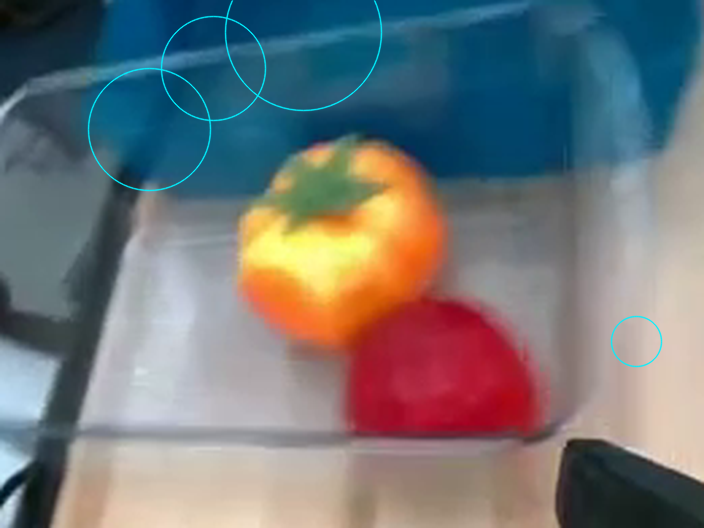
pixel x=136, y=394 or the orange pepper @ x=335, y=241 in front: The orange pepper @ x=335, y=241
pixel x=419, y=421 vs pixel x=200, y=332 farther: Pixel x=200, y=332
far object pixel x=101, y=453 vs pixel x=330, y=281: Pixel x=101, y=453
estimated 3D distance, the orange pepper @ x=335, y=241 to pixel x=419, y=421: 76 millimeters
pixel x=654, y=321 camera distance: 347 millimeters
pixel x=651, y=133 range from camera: 377 millimeters
